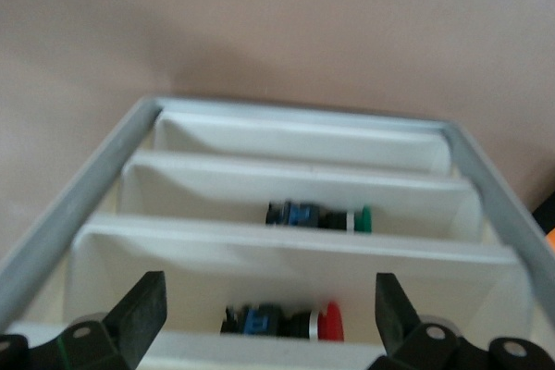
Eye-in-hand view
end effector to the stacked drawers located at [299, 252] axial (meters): 0.037
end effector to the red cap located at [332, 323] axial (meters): 0.056
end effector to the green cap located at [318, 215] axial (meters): 0.103
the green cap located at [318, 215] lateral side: right
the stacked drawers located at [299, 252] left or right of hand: right
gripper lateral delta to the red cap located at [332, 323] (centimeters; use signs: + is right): +3.5
